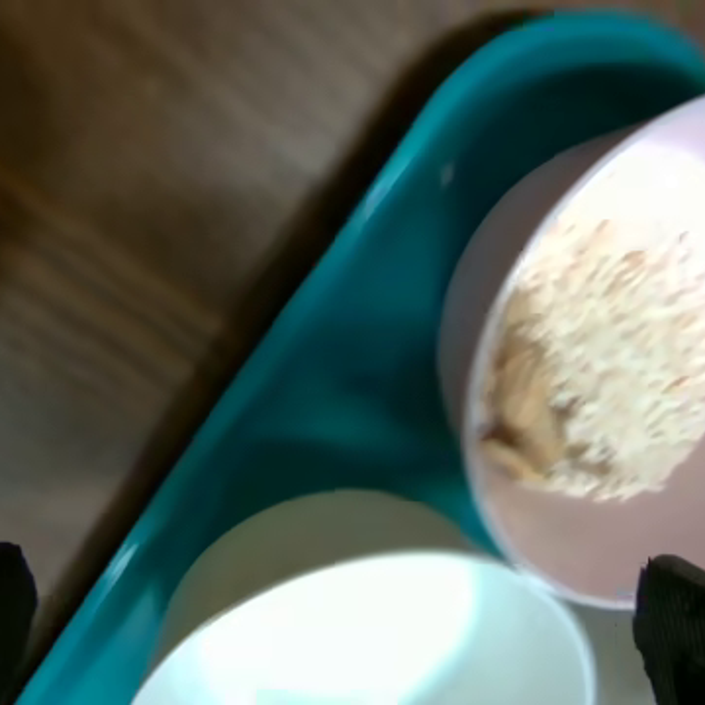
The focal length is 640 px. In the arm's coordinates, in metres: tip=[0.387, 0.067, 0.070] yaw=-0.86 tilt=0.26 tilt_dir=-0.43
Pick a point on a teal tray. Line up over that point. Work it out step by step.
Teal tray: pixel (324, 422)
Spot straight below the gripper: (266, 395)
Offset right in the image ~ 0.016 m
Offset up in the image ~ -0.012 m
Image right, in the arm's axes = (cos(yaw), sin(yaw)) = (cos(-0.86), sin(-0.86)) = (0.652, -0.758)
Image up, in the arm's axes = (-sin(yaw), cos(yaw)) = (0.758, 0.652)
Move = offset right * image right + offset up * image up = 0.016 * (0.652, -0.758) + (-0.012) * (0.758, 0.652) = (0.001, -0.020) m
Goal = tip + move = (0.387, 0.067) + (0.001, -0.020) = (0.388, 0.047) m
Length of the move = sqrt(0.001**2 + (-0.020)**2) = 0.02002 m
Already lined up (within 0.02 m)? 0.02002 >= 0.02, so no
